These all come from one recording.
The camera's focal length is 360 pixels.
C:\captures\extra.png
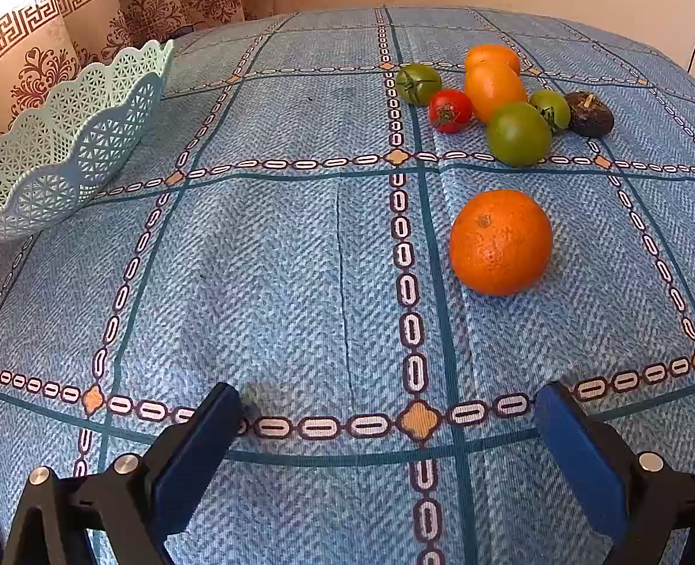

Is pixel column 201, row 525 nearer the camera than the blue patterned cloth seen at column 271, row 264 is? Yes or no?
Yes

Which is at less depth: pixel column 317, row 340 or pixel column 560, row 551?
Pixel column 560, row 551

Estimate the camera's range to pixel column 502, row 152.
6.3 inches

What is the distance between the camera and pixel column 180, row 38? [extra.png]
16.5 inches

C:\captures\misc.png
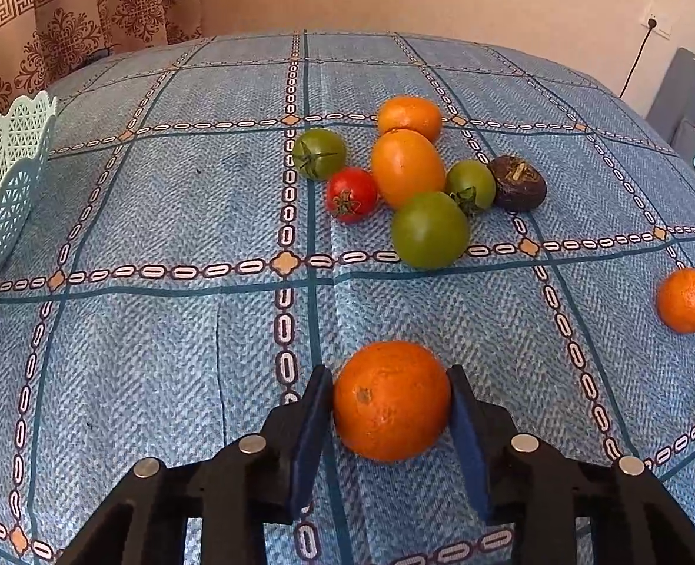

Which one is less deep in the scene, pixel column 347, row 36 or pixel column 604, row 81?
Pixel column 347, row 36

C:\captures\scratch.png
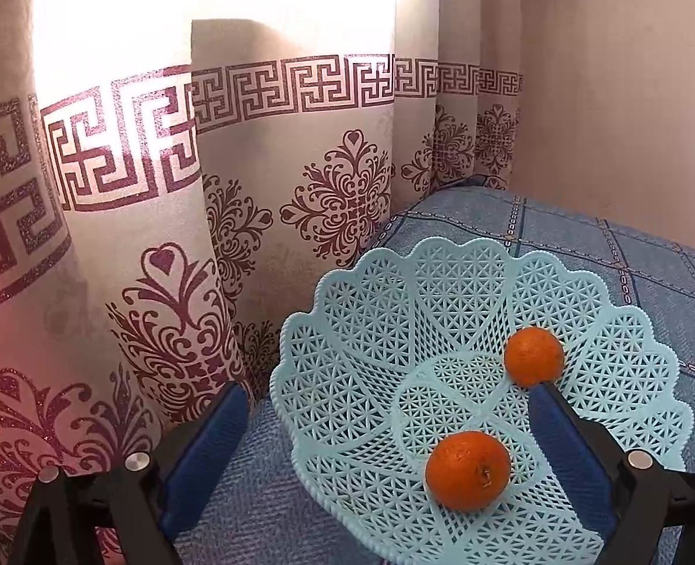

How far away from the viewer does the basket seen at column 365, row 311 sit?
8.8 inches

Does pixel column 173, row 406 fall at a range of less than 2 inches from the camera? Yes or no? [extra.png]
No

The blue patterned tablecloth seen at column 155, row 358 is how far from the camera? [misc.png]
5.1 inches

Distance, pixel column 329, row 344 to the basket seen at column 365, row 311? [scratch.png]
1.4 inches

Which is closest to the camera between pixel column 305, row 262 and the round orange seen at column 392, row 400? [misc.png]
The round orange seen at column 392, row 400

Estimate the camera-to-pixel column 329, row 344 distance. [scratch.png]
7.8 inches

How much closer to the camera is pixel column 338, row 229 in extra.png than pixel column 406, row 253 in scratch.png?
7.0 inches

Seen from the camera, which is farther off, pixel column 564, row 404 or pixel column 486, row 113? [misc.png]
Pixel column 486, row 113

